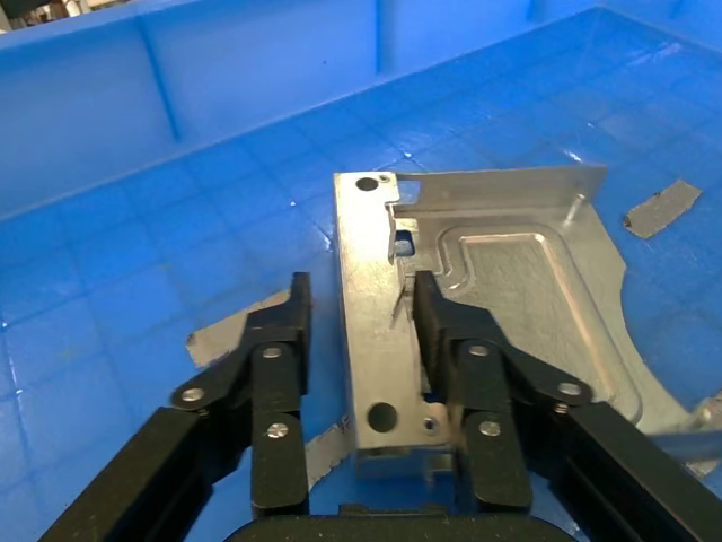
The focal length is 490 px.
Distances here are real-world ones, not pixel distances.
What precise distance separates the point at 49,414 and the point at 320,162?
0.686ft

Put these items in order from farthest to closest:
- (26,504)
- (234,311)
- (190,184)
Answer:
(190,184) → (234,311) → (26,504)

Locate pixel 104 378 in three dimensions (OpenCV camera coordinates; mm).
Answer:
(-117, 49, 214)

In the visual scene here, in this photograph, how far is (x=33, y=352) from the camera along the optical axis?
0.730 ft

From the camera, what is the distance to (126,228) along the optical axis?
0.279 m

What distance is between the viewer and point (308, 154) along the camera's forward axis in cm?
32.7

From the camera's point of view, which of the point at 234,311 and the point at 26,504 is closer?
the point at 26,504

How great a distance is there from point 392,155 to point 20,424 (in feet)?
0.829

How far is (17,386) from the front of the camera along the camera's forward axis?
21.1 cm

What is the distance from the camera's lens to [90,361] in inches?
8.67

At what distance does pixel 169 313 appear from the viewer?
0.782 feet

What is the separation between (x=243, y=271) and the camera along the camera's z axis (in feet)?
0.847

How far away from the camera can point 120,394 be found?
0.209 meters

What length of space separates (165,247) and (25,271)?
3.02 inches

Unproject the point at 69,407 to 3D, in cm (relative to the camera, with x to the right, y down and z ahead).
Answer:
(-12.8, 6.0, 20.5)

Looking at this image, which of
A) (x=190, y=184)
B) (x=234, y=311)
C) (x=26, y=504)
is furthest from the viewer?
(x=190, y=184)

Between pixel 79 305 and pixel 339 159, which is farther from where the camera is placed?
pixel 339 159

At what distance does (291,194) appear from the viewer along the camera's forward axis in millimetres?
299

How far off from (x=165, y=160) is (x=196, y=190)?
0.040 m

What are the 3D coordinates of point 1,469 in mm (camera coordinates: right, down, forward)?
(-145, 80, 187)

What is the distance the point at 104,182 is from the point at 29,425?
0.534 feet

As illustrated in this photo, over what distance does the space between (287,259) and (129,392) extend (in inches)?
4.02

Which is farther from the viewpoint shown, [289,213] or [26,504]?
[289,213]
